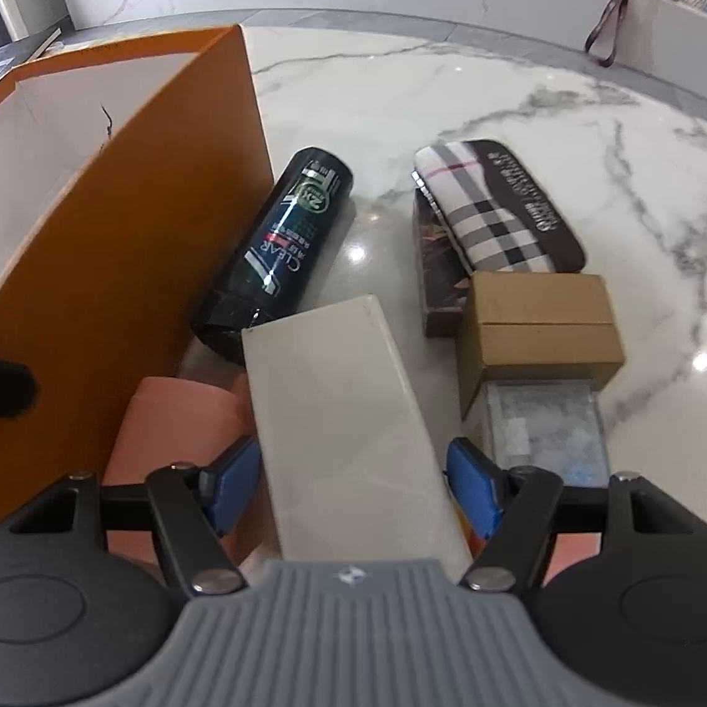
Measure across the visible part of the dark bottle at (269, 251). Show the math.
True span ≈ 3.9 cm
Edge pixels: (246, 237), (311, 277)
Span in the image = √((311 − 246)² + (277 − 237)²) = 76 px
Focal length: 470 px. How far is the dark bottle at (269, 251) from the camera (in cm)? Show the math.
Depth = focal length × true span / span in the image = 470 × 3.9 / 76 = 24.1 cm
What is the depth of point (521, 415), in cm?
16.2
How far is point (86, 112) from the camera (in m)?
0.29
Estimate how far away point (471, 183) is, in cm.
22.7
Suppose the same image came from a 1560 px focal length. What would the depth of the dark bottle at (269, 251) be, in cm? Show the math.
Depth = focal length × true span / span in the image = 1560 × 3.9 / 76 = 80.1 cm
